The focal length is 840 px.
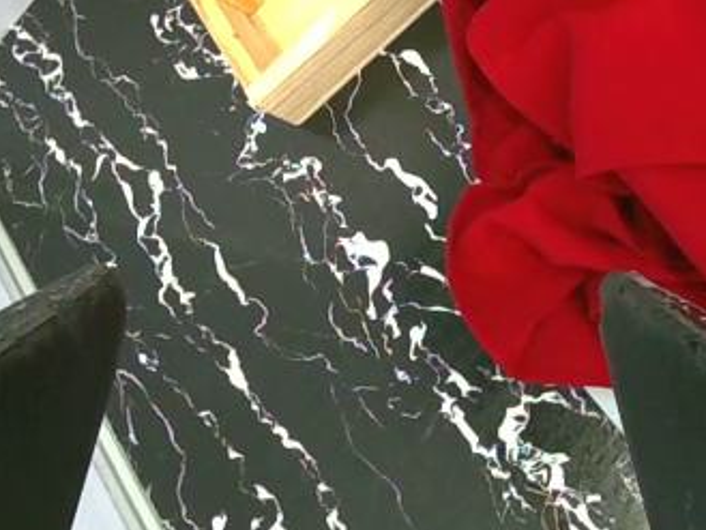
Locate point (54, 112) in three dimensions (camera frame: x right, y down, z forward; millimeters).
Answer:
(-252, -129, 703)

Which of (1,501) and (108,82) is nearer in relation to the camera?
(1,501)

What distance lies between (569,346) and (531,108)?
103 millimetres

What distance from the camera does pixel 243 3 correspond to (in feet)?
1.887

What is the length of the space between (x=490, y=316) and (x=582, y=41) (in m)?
0.121

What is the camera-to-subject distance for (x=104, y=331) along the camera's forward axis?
0.144 metres

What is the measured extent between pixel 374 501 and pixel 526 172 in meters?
0.249

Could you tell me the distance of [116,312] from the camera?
0.496ft

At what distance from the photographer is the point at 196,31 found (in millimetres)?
635

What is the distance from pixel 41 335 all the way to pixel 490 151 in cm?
29.1

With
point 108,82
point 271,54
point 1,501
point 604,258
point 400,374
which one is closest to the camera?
point 1,501

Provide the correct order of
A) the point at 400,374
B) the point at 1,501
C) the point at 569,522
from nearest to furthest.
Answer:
the point at 1,501 → the point at 569,522 → the point at 400,374

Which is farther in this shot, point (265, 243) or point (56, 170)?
point (56, 170)

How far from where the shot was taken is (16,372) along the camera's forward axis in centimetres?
11.3

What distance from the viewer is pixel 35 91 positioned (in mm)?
718

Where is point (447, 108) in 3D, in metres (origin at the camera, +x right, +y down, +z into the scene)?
(0.060, -0.100, 0.524)

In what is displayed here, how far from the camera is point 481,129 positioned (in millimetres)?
381

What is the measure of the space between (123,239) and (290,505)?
0.241 m

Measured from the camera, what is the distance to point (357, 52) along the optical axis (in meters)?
0.535

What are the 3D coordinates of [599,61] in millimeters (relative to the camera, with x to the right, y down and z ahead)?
(94, -78, 311)

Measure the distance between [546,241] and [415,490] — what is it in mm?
219

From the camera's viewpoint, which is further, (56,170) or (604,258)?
(56,170)

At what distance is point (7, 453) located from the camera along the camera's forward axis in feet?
0.369
